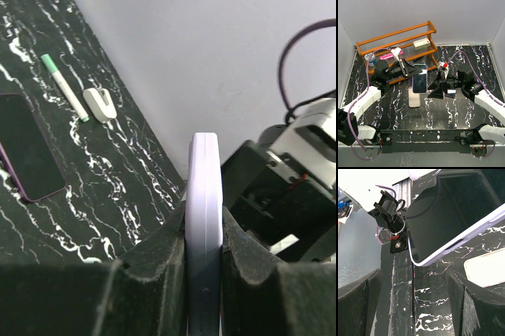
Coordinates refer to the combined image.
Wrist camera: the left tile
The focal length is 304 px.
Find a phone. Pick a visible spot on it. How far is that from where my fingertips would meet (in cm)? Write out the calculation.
Where the fingertips would meet: pixel (203, 206), depth ≈ 14.9 cm
Phone: pixel (203, 188), depth ≈ 10.1 cm
Ahead = object depth - fingertip depth = 10.1 - 14.9 = -4.8 cm
Right of the fingertips ≈ 0.1 cm
Down from the fingertips ≈ -1.2 cm
Total distance = sqrt(ahead^2 + right^2 + down^2) = sqrt((-4.8)^2 + 0.1^2 + (-1.2)^2) = 4.9 cm
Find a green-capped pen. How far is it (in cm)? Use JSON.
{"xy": [63, 85], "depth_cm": 50.8}
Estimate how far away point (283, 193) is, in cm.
24.4
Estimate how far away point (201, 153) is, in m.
0.111
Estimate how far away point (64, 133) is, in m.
0.485
